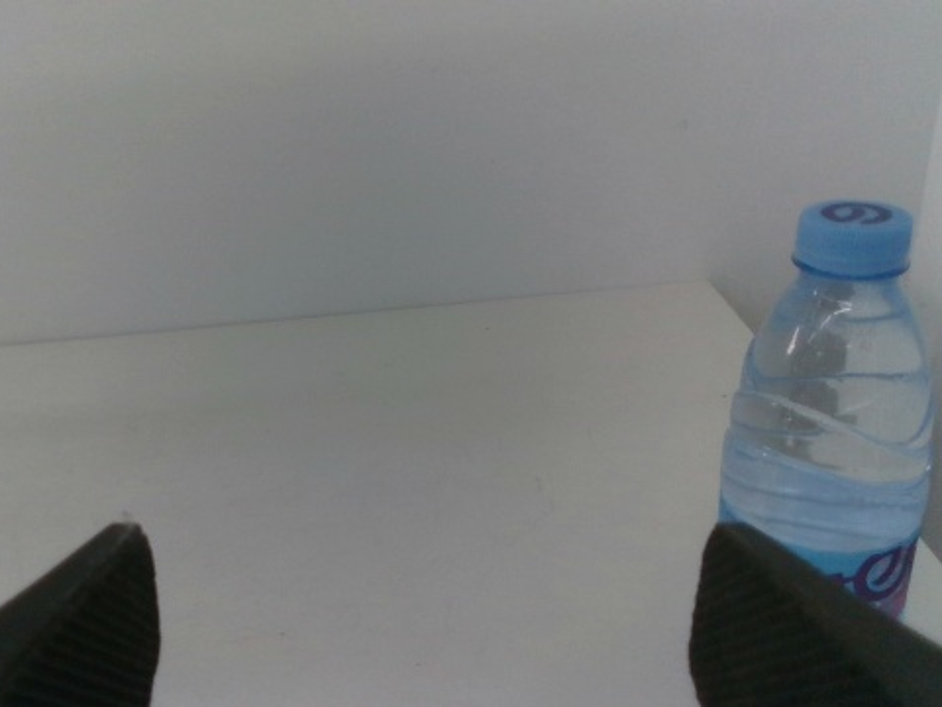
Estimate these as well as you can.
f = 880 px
end effector lateral offset to the bottle ... 129 millimetres right
the bottle forward offset from the fingertips along the tool axis ... 143 millimetres
